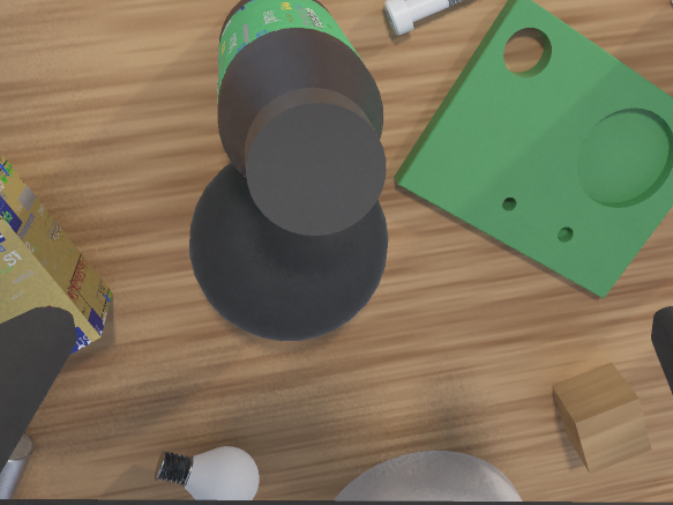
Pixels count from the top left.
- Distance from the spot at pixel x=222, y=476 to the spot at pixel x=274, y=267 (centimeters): 11.9
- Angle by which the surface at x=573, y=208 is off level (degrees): 0
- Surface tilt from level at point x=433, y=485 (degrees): 87
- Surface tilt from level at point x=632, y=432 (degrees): 0
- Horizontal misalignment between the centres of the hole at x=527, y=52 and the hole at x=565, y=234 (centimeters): 7.5
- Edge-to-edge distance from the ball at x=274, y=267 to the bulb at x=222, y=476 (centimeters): 7.1
